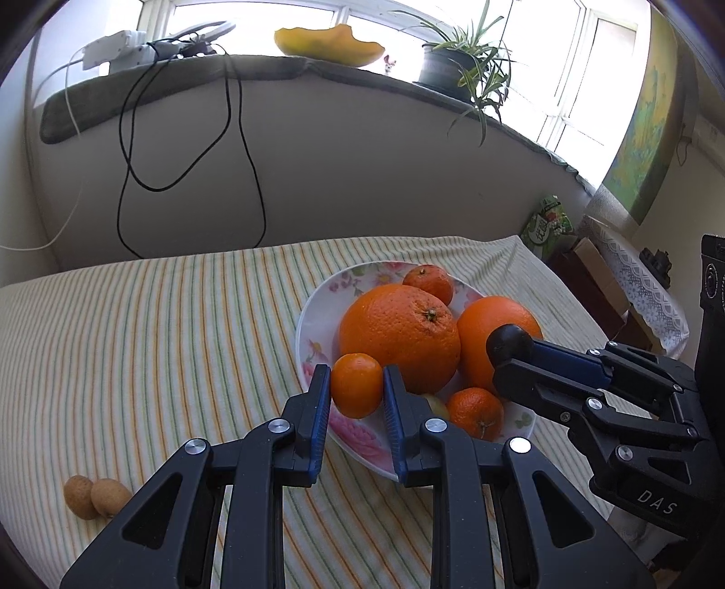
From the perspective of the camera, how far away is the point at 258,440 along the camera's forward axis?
0.07 meters

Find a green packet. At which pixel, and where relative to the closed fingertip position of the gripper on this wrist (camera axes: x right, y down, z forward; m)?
(546, 224), offset (0.555, -0.258, 0.522)

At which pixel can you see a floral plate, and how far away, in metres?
[313,317], 0.171 metres

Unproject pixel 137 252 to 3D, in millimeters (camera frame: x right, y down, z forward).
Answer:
(-366, -80, 354)

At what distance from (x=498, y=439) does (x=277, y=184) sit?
0.43 m

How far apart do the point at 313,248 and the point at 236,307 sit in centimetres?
10.3

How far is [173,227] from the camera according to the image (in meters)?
0.36

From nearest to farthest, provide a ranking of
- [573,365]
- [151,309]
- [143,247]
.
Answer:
[573,365], [151,309], [143,247]

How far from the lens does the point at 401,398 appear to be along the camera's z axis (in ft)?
0.30

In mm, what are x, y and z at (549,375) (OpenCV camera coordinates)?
(81, 32, 93)

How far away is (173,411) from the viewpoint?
0.13 metres

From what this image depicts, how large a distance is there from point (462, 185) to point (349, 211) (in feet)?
0.86

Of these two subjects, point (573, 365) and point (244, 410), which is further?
point (244, 410)

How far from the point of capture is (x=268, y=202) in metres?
0.41

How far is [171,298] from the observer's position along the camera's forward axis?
18.6cm

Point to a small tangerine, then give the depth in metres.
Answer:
(356, 385), 0.107 metres

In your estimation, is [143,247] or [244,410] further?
[143,247]

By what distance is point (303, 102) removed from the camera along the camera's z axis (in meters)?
0.31

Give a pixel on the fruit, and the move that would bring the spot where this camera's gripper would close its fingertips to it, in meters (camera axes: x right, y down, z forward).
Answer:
[509,346], offset (0.070, -0.014, -0.018)

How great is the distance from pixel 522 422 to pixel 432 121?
469 mm

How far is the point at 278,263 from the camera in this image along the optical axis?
0.799ft
